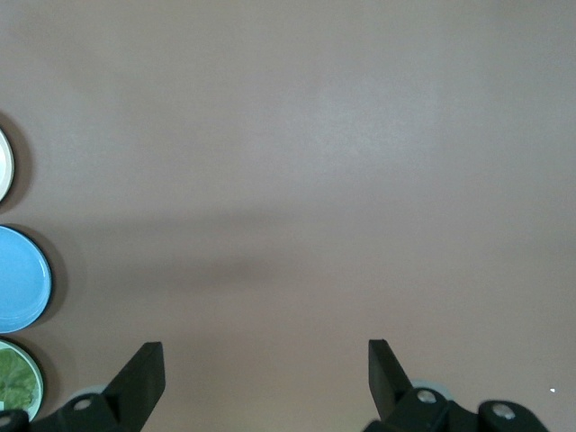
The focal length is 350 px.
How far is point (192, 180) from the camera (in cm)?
60.5
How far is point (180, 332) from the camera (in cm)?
64.1
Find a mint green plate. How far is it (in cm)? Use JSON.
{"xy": [21, 377], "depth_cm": 63.8}
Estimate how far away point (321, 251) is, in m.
0.618
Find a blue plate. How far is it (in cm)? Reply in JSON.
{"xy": [24, 270], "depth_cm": 62.1}
